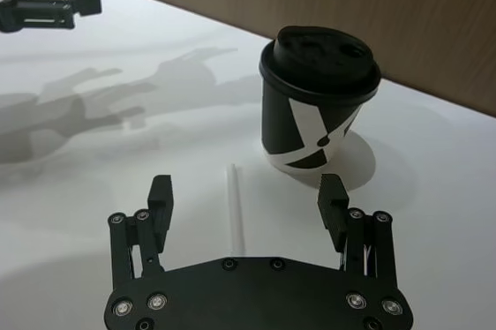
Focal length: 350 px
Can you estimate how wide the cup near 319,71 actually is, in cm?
About 7.7cm.
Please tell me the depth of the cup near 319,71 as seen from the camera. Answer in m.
About 0.235m.
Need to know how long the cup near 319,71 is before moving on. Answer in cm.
About 11.7cm.
